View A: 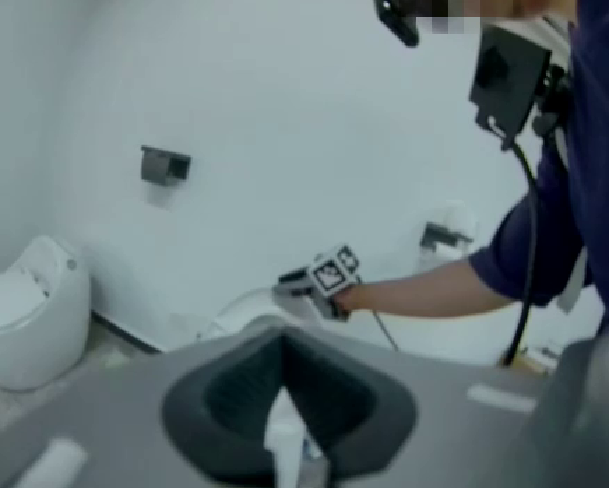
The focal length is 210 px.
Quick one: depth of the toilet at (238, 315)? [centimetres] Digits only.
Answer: 50.9
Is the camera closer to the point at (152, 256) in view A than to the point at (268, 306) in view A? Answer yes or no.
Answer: No.
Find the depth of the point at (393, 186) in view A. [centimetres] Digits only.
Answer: 73.7
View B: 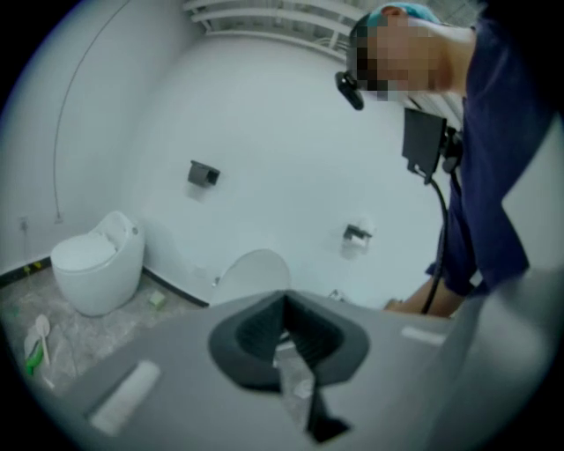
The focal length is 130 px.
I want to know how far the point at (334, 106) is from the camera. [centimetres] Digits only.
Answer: 75.6
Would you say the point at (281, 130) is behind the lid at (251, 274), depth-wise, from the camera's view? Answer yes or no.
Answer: Yes.
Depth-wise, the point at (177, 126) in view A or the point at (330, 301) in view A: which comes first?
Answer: point at (330, 301) in view A
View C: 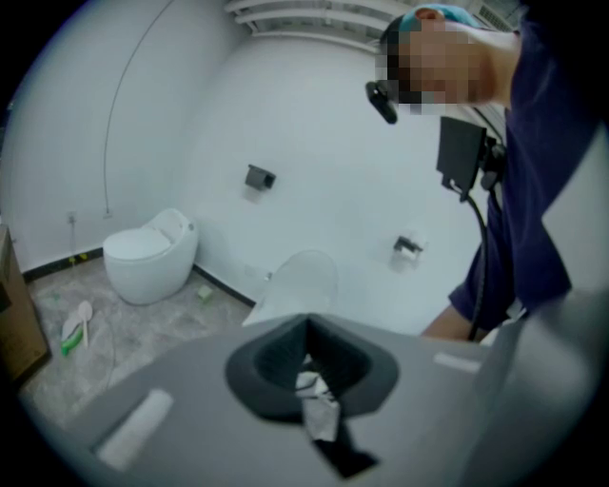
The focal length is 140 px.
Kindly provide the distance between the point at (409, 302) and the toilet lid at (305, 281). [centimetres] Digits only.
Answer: 93.6
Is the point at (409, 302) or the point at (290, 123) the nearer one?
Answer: point at (290, 123)
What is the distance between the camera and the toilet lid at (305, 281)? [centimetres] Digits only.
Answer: 73.7
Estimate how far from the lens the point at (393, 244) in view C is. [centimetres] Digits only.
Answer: 91.6
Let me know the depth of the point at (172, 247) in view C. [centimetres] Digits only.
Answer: 71.7
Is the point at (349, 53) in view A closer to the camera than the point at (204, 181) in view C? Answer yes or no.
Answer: Yes.
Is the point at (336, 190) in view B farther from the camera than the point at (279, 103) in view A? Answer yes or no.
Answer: Yes.
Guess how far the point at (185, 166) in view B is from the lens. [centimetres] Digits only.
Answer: 78.7
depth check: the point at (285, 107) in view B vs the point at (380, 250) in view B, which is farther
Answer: point at (380, 250) in view B
